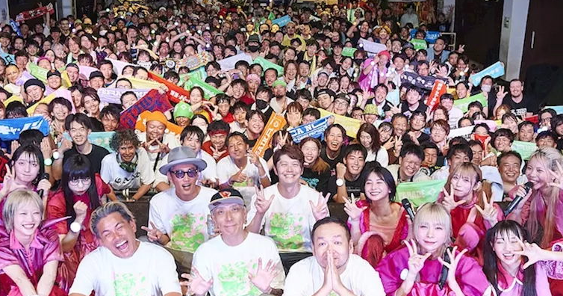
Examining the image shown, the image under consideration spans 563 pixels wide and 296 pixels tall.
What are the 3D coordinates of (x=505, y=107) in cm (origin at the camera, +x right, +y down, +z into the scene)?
(221, -40, 640)

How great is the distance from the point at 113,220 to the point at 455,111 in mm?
4510

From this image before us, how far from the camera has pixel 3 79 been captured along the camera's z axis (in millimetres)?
7133

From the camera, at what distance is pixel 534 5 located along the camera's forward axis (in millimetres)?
12032

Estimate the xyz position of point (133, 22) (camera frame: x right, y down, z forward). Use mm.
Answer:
(-3115, -2621, 13326)

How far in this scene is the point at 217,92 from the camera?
22.7ft

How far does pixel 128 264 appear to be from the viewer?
316 centimetres

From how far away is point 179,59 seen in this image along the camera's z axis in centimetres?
872

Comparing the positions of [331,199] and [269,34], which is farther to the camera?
[269,34]

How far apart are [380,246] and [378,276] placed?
0.76 metres

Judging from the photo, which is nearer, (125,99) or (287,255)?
(287,255)

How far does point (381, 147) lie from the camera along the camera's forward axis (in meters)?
5.32

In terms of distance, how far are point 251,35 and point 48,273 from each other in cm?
820

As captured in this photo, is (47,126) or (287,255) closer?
(287,255)

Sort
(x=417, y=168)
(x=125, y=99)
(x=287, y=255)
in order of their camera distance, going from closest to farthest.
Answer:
(x=287, y=255) < (x=417, y=168) < (x=125, y=99)

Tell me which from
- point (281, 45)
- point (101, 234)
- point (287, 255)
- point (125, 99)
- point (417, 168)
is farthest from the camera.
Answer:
point (281, 45)

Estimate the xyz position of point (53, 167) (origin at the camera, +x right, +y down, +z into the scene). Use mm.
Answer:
(-1696, 147, 4647)

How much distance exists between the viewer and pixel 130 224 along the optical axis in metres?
3.18

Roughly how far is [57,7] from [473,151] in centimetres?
1343

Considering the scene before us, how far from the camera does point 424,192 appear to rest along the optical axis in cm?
438

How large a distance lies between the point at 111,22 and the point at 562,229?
11656 millimetres

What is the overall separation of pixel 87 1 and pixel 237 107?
1547 centimetres

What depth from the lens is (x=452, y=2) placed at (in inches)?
667
